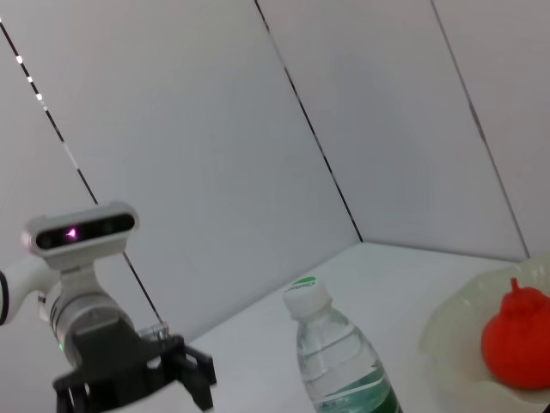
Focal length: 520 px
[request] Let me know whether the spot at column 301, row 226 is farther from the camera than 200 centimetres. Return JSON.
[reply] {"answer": false}
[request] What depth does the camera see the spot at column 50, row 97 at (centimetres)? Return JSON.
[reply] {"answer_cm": 81.7}
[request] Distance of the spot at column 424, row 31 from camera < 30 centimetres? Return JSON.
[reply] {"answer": false}
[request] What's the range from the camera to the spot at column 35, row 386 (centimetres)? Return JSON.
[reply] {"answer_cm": 83.9}
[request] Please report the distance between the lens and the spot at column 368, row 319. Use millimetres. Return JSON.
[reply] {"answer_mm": 692}
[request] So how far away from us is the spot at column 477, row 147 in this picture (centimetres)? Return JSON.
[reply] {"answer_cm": 62.8}
